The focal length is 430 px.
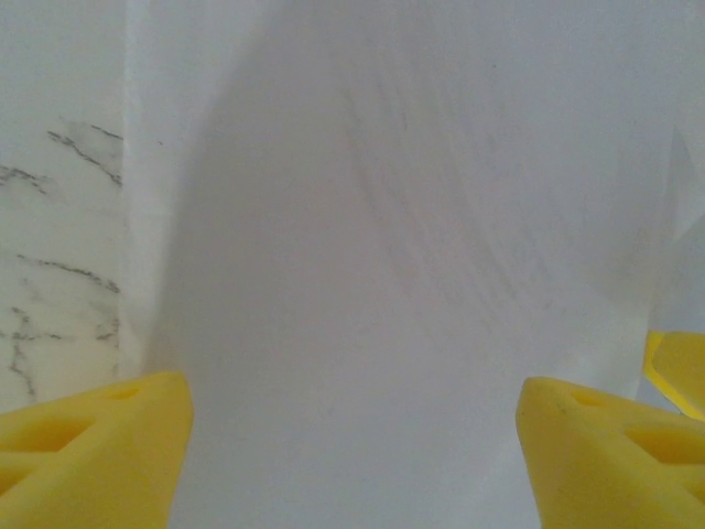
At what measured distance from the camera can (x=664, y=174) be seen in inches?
8.41

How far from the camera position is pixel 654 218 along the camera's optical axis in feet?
0.705

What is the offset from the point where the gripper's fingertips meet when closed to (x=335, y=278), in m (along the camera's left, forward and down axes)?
(0.005, 0.021, -0.025)

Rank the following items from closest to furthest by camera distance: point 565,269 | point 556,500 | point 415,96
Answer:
point 556,500 → point 415,96 → point 565,269

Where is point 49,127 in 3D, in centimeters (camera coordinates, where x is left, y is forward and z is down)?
(5.5, 7.7, -2.4)

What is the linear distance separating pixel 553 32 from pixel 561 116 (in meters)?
0.029

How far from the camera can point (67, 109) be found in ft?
0.257

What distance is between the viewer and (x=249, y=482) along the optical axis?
0.369ft

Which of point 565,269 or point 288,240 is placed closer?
point 288,240

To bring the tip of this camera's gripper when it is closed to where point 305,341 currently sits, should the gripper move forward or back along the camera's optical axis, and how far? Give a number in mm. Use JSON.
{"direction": "forward", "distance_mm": 19}

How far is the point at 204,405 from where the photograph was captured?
4.02 inches

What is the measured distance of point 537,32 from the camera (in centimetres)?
14.5

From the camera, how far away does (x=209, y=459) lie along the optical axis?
0.105 metres

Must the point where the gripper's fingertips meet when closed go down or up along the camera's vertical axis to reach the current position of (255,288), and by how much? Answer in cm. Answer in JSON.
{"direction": "up", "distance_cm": 2.3}

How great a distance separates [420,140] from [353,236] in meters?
0.035

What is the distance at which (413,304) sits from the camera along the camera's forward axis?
5.26 inches

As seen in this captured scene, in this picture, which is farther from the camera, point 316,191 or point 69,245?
point 316,191

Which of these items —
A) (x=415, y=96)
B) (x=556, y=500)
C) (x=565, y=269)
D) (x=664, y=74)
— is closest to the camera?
(x=556, y=500)

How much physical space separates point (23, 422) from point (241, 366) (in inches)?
1.78

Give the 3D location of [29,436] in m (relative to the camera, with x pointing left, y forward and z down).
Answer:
(0.052, 0.069, 0.028)

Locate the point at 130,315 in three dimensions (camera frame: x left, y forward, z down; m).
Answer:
(0.046, 0.090, 0.011)

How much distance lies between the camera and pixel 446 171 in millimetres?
132

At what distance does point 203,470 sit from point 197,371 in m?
0.026

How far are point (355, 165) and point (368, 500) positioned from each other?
0.343 feet

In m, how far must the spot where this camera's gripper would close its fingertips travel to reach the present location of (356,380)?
0.032

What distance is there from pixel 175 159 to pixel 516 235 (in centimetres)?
11.8

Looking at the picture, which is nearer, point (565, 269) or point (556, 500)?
point (556, 500)
